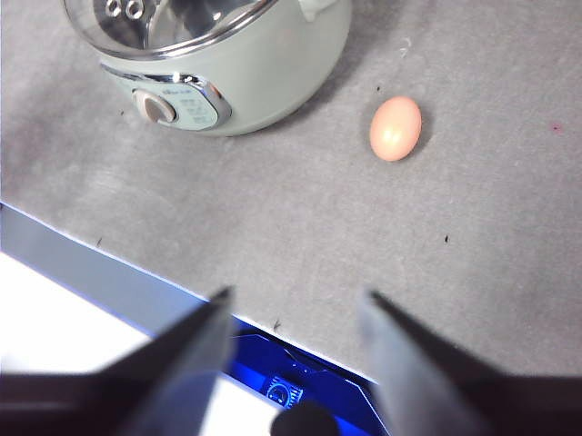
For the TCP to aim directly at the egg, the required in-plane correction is 85 mm right and 21 mm up.
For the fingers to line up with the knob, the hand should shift 124 mm left.
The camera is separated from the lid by 407 mm.
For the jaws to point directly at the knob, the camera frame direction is up.
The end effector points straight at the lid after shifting 165 mm left and 98 mm up.
